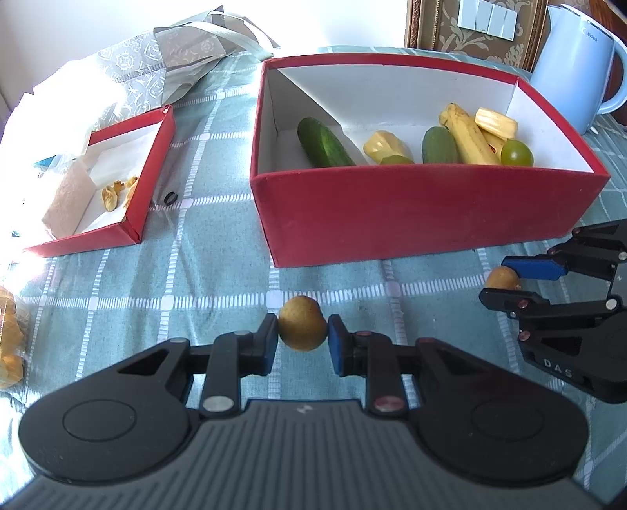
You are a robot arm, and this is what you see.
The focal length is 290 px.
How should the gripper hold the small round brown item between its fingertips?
Gently, without squeezing too hard
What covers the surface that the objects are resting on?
A blue-green checked cloth
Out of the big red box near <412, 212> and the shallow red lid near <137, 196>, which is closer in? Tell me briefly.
Going with the big red box.
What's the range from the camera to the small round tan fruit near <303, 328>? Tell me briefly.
Approximately 5.5 in.
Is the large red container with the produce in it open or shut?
Open
